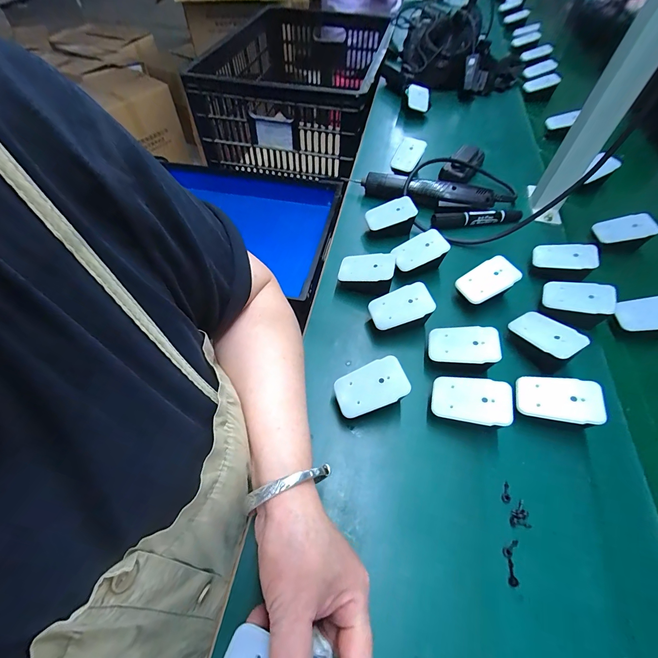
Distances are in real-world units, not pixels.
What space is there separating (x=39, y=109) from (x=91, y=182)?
0.103 ft

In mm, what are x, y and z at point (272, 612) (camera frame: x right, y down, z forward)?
(-31, 157, 179)

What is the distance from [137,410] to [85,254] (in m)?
0.080

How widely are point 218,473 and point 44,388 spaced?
10.5 cm

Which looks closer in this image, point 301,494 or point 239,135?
point 301,494

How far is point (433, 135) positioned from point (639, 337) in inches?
21.31

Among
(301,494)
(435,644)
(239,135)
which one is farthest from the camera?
(239,135)

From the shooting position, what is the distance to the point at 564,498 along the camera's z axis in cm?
28.9

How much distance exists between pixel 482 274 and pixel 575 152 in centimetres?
24.8

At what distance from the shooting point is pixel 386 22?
94.8 centimetres

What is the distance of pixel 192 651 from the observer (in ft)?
0.781

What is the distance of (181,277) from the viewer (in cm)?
20.4

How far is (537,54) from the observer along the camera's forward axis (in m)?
0.814

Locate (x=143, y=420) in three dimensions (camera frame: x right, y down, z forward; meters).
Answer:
(-0.096, 0.047, 0.167)

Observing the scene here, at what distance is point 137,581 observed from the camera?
0.176 meters

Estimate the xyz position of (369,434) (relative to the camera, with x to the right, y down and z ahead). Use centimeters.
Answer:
(4.0, 10.6, 32.6)

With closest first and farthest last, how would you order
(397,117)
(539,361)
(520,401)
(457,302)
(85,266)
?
(85,266) → (520,401) → (539,361) → (457,302) → (397,117)

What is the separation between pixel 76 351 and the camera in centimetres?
14.5

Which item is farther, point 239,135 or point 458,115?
point 239,135

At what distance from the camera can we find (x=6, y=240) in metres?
0.132

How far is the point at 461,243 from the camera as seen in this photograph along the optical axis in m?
0.470

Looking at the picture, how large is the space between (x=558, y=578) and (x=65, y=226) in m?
0.406

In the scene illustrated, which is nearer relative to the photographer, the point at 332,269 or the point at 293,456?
the point at 293,456
